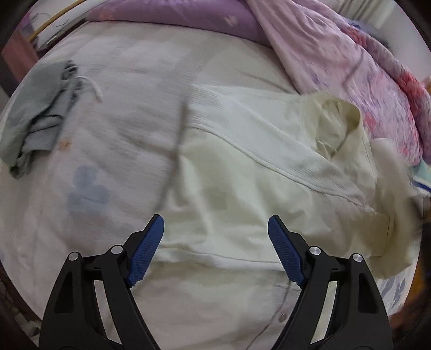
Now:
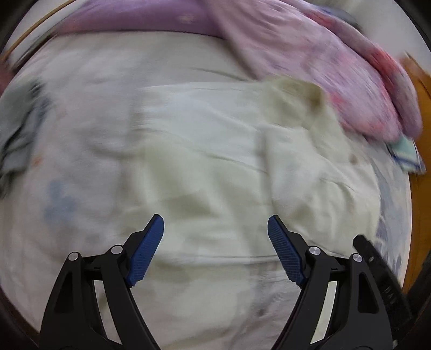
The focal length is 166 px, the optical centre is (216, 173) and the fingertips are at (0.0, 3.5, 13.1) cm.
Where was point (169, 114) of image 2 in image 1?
[220, 115]
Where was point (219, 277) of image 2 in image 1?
[252, 281]
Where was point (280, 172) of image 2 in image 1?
[317, 185]
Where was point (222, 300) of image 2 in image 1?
[250, 304]
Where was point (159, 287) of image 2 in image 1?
[187, 289]
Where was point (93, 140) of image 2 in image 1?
[131, 131]
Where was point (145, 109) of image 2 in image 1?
[195, 107]
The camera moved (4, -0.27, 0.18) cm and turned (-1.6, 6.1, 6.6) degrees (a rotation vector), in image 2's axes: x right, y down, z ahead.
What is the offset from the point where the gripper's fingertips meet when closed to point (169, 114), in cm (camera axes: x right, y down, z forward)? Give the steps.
Match in image 1: (220, 115)
Lens distortion: too large to triangulate
Depth by eye ≈ 24.9 cm
Right of the camera ≈ -7.7 cm
Down from the camera ≈ -9.7 cm
From the fingertips = (right, down, depth) − fingertips = (-7.7, -9.7, 24.9) − (0.0, 3.5, 13.1) = (-7.7, -13.2, 11.8) cm
If I closed now, would that point be between the fingertips? no
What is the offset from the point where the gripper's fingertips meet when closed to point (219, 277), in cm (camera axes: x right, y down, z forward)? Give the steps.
Match in image 1: (252, 281)
Lens distortion: too large to triangulate
Depth by eye ≈ 19.3 cm
Right of the camera ≈ 0.4 cm
Down from the camera ≈ 14.1 cm
From the fingertips = (right, down, depth) − fingertips = (0.4, 14.1, 19.3) − (0.0, 3.5, 13.1) = (0.4, 10.6, 6.2) cm
If I closed now, would that point be between the fingertips? no
